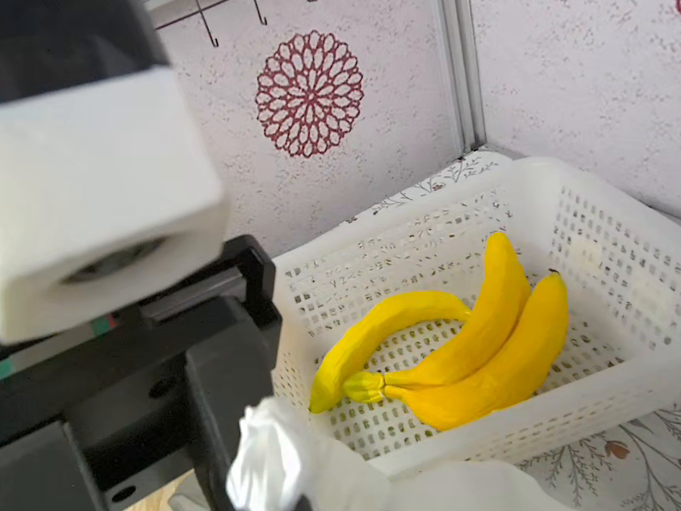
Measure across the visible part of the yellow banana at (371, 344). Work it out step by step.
True size ~ 16.7 cm
Endpoints: (313, 383), (449, 294)
Apparent size = sqrt((449 - 313)**2 + (383 - 294)**2) = 163 px
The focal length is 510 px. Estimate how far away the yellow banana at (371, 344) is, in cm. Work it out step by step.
Depth = focal length * true size / apparent size = 510 * 16.7 / 163 = 52.3 cm
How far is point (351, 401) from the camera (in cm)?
49.5
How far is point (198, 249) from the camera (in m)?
0.076
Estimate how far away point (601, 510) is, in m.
0.353
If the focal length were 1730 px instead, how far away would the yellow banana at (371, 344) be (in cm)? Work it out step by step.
Depth = focal length * true size / apparent size = 1730 * 16.7 / 163 = 177.2 cm
